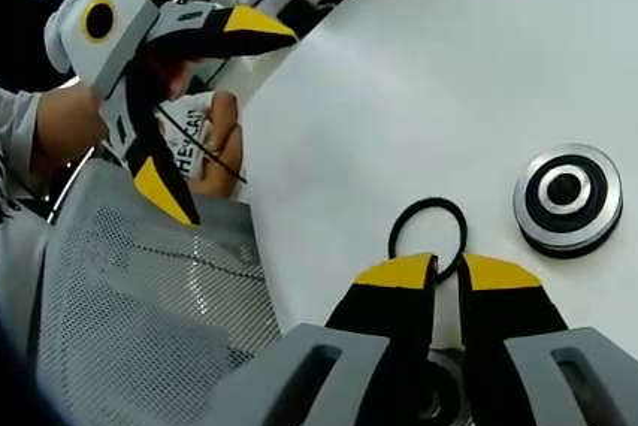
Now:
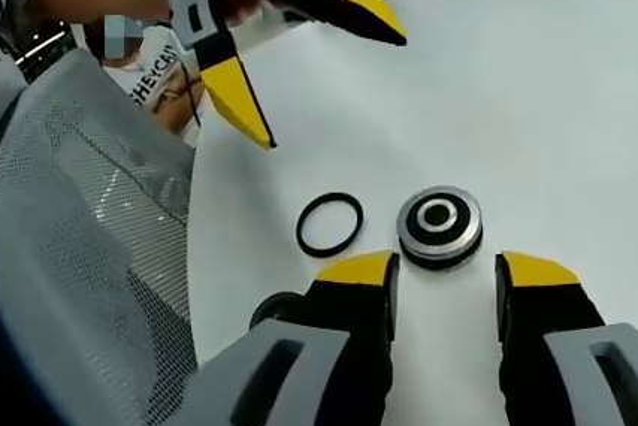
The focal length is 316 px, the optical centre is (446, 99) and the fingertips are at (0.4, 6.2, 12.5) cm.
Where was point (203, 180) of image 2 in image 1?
[269, 230]
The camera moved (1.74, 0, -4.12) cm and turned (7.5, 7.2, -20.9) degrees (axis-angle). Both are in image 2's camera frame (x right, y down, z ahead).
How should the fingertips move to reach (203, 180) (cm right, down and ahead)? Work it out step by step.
In image 1: (269, 230)
Lens distortion: too large to triangulate
Depth ≈ 21.5 cm
Right of the camera ≈ -21.6 cm
Down from the camera ≈ 7.2 cm
From the fingertips = (right, down, depth) - fingertips = (-21.6, 7.2, 21.5) - (0.4, 6.2, 12.5) = (-22.0, 1.0, 9.0) cm
Is that point where the fingertips would close? no
